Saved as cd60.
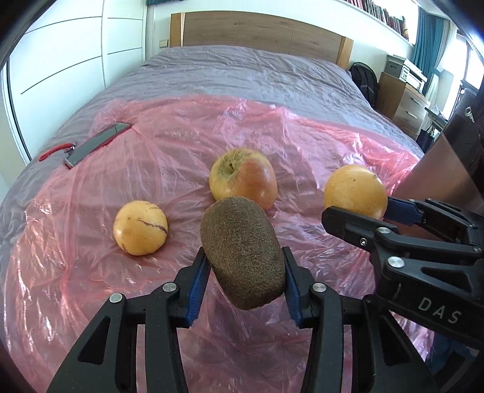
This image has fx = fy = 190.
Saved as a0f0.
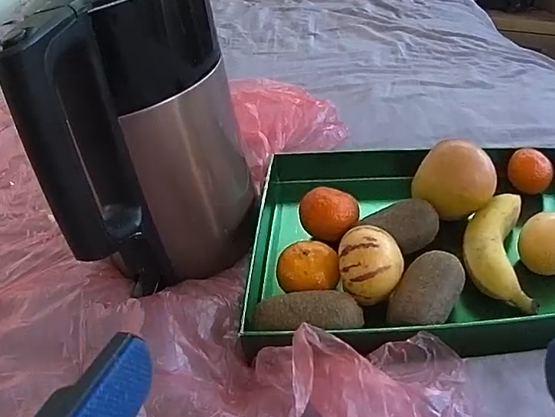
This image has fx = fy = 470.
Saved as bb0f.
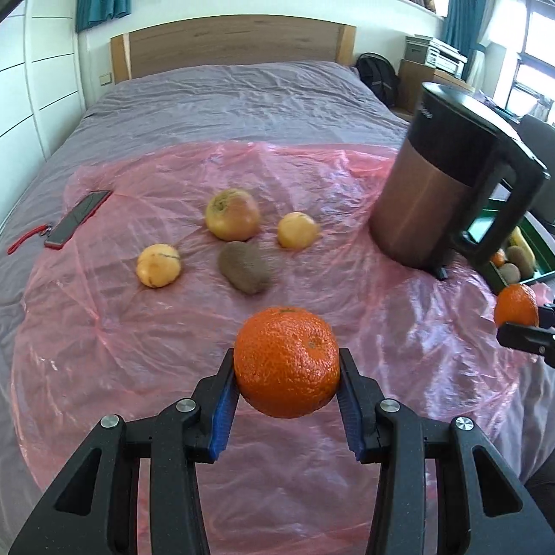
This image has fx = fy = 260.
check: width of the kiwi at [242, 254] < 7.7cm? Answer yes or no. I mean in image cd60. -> yes
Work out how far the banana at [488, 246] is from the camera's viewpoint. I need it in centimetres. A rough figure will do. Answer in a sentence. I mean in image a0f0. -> I'd estimate 34cm.
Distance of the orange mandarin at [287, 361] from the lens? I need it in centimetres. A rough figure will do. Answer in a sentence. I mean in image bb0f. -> The depth is 9cm.
